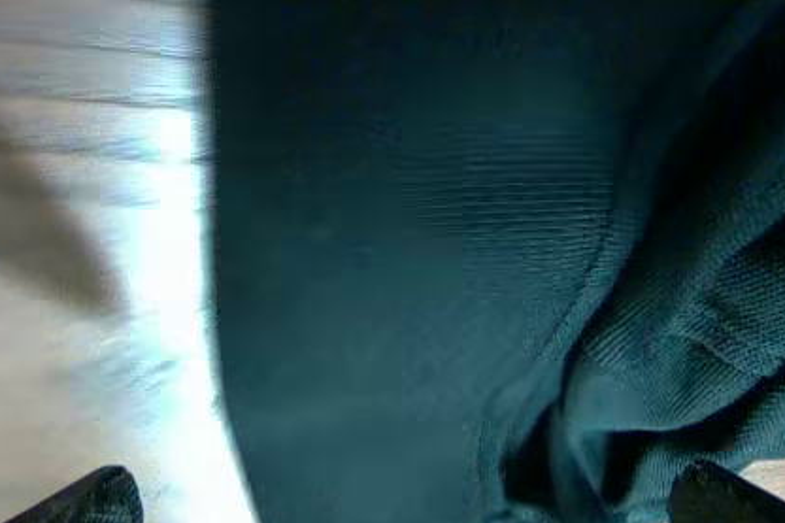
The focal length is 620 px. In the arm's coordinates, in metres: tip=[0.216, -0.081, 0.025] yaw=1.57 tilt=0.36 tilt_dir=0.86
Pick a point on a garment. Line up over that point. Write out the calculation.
Garment: pixel (610, 255)
Going straight down, the gripper lands at: (356, 352)
Gap right in the picture: about 0.037 m
Gap up in the picture: about 0.029 m
Picture right, in the arm's axes = (cos(yaw), sin(yaw)) = (cos(1.57), sin(1.57)) = (0.001, 1.000)
Picture up, in the arm's axes = (-sin(yaw), cos(yaw)) = (-1.000, 0.001)
Move = gap right * picture right + gap up * picture up = 0.037 * (0.001, 1.000) + 0.029 * (-1.000, 0.001) = (-0.029, 0.037) m
Target = tip + move = (0.216, -0.081) + (-0.029, 0.037) = (0.187, -0.044) m
Length of the move = sqrt((-0.029)^2 + 0.037^2) = 0.047 m
Lined up before the move (within 0.02 m)? 0.047 >= 0.02, so no
